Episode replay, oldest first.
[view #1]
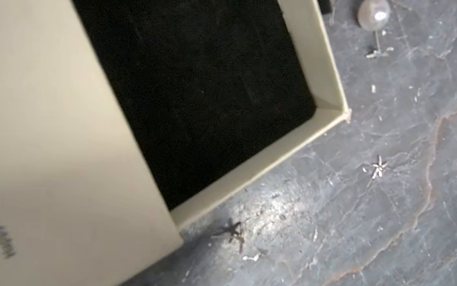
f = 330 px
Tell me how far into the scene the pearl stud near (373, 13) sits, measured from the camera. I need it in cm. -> 14.1 cm
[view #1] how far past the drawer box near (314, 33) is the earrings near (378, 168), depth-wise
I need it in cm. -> 4.7 cm
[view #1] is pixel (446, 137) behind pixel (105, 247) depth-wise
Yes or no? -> yes
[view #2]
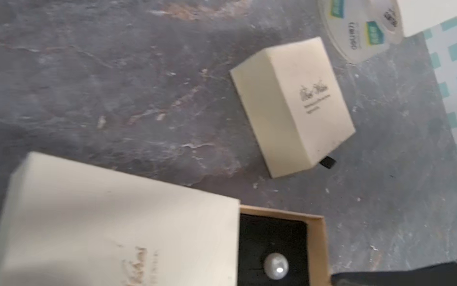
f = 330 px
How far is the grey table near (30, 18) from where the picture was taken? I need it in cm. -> 15.6 cm
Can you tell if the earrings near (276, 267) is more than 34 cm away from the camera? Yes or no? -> no
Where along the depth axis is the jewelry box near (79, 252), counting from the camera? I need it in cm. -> 11.3 cm
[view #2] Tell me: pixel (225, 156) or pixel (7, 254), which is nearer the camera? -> pixel (7, 254)
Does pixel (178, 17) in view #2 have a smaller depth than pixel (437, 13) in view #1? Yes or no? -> no
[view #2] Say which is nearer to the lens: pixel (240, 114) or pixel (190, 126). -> pixel (190, 126)
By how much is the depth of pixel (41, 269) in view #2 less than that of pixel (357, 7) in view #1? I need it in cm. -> 4.3 cm
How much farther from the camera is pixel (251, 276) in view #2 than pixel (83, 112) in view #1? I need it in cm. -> 9.6 cm
